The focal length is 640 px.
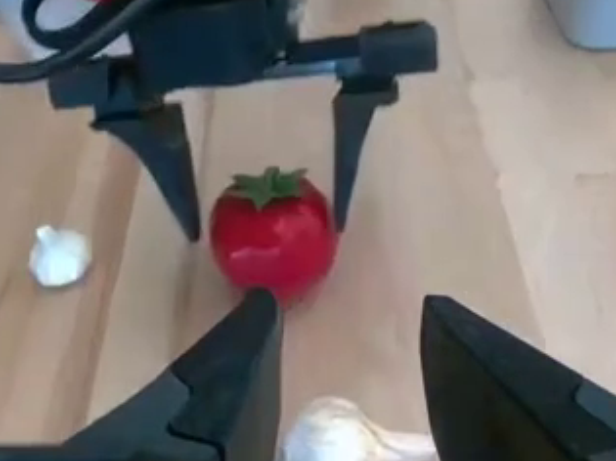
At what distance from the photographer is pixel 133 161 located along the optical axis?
44.4 cm

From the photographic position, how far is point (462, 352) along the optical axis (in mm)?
87

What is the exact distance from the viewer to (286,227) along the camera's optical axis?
0.312 m

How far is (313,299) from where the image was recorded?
0.357 meters

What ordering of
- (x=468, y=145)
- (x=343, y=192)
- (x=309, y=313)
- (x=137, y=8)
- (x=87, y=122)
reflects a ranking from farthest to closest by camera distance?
(x=87, y=122) → (x=468, y=145) → (x=309, y=313) → (x=343, y=192) → (x=137, y=8)

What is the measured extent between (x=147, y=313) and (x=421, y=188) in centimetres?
18.3

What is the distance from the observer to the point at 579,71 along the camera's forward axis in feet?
1.495

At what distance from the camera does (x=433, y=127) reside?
0.435m

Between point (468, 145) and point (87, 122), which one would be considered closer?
point (468, 145)

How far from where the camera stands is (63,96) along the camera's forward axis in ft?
0.960

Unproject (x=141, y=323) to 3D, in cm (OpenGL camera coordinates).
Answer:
(-9.4, -5.2, -35.8)

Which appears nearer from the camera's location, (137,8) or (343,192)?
(137,8)

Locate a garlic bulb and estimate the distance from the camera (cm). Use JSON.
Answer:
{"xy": [337, 448], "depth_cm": 26.3}

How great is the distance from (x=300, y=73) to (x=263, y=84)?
0.633 feet

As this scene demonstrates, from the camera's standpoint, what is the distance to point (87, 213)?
417 millimetres

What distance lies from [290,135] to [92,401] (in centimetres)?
21.7

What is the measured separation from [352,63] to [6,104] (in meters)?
0.340

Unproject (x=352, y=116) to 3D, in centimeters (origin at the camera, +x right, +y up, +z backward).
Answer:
(2.0, 5.2, -28.7)
